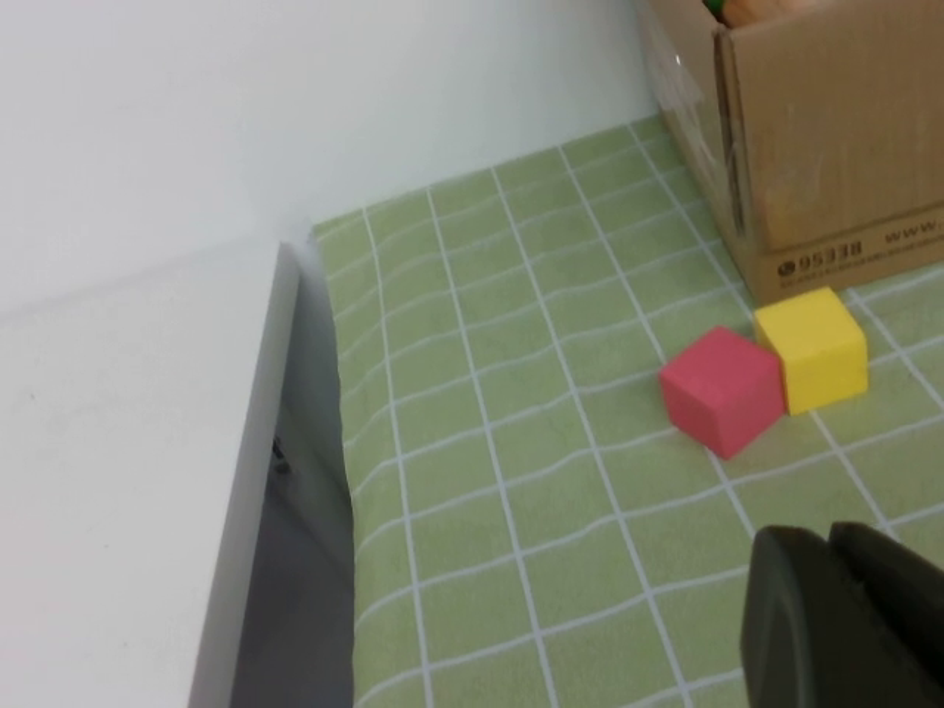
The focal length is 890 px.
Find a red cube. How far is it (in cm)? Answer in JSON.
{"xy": [723, 387], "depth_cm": 41.1}
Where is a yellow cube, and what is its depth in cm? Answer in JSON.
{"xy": [811, 331], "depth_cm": 41.7}
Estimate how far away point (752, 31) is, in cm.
37.4
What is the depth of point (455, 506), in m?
0.459
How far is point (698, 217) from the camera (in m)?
0.572
